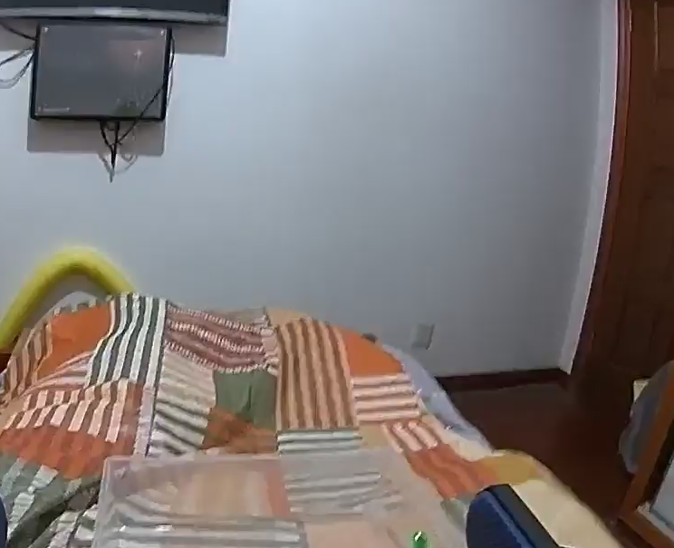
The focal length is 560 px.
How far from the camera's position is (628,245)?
2149mm

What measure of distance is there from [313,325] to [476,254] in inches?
52.22

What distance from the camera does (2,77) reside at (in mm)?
1343

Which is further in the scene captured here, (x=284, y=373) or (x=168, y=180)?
(x=168, y=180)

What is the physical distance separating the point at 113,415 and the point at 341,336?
0.454m

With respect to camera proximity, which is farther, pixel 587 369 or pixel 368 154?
pixel 587 369

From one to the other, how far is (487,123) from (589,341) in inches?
42.39

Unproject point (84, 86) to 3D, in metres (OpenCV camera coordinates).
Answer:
(-0.682, -0.545, 1.386)

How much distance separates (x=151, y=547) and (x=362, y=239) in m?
1.604

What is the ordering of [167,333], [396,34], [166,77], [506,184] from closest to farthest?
[167,333] → [166,77] → [396,34] → [506,184]

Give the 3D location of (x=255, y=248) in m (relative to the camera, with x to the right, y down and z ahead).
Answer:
(-0.265, -0.084, 1.802)

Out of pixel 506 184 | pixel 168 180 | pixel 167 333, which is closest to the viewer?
pixel 167 333

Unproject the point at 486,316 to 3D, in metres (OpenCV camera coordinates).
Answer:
(0.631, 0.167, 2.285)

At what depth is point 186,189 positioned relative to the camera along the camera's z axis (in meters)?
1.661

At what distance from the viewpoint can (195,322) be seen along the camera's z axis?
91.5cm

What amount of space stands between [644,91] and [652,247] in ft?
2.163

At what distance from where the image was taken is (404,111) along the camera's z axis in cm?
189.5

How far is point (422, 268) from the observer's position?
82.31 inches

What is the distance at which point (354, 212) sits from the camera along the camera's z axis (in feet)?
6.277

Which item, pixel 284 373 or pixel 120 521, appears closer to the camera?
pixel 120 521

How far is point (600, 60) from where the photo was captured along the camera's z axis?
2219 millimetres

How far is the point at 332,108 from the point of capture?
1.788 m

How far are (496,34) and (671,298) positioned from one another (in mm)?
1205
